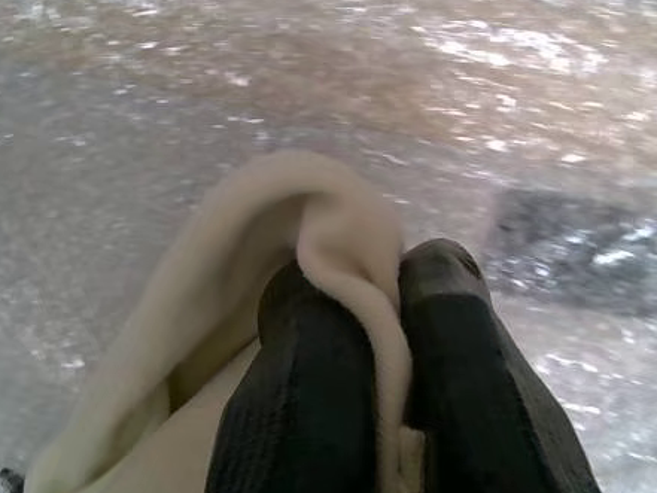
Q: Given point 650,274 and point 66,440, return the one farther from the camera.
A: Point 650,274
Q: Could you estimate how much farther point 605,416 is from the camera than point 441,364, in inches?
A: 7.6in
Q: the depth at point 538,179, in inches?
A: 8.2in
